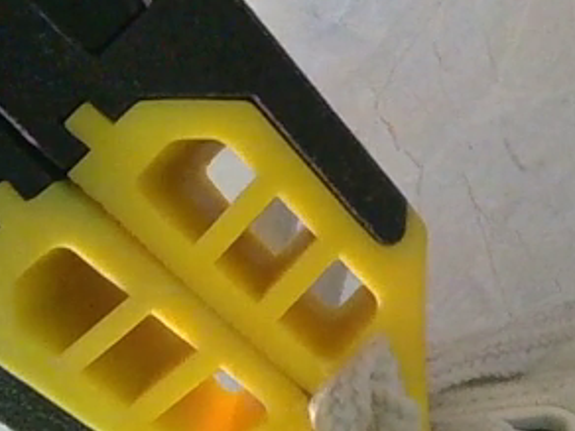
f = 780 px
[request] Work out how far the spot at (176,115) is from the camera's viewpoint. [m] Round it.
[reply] About 0.08 m.
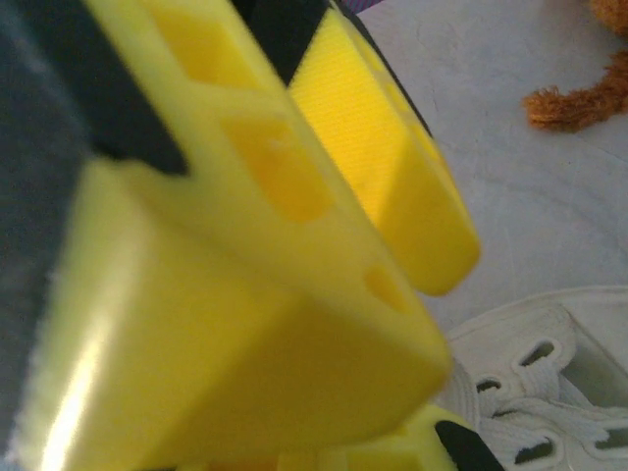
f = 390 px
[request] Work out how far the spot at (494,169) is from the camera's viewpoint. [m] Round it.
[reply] About 0.27 m.
